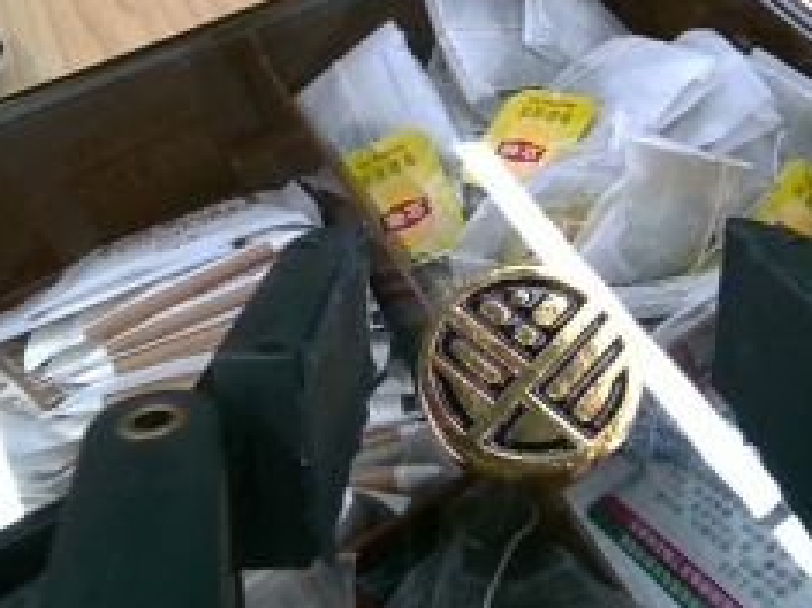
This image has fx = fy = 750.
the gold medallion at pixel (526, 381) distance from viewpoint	10.7 centimeters
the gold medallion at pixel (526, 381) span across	3.0 centimeters
